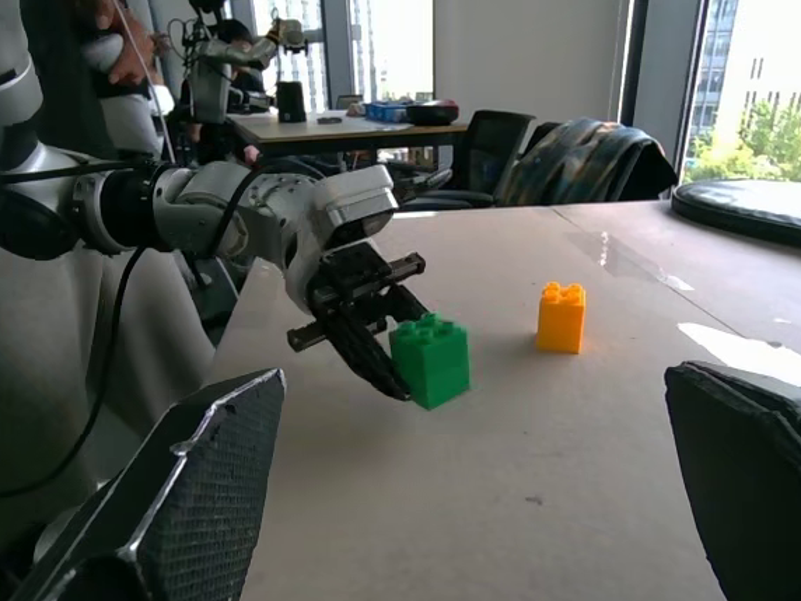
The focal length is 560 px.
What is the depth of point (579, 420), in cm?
31.7
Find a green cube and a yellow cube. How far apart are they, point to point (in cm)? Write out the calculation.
Green cube: pixel (430, 350), depth: about 30.7 cm
Yellow cube: pixel (560, 314), depth: about 38.6 cm
Gap across the image: about 9.4 cm
Depth gap = 38.6 - 30.7 = 7.9 cm
Distance = sqrt(gap across the image^2 + depth gap^2) = sqrt(9.4^2 + 7.9^2) = 12.3 cm
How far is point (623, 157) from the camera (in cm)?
100.0
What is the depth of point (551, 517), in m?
0.249
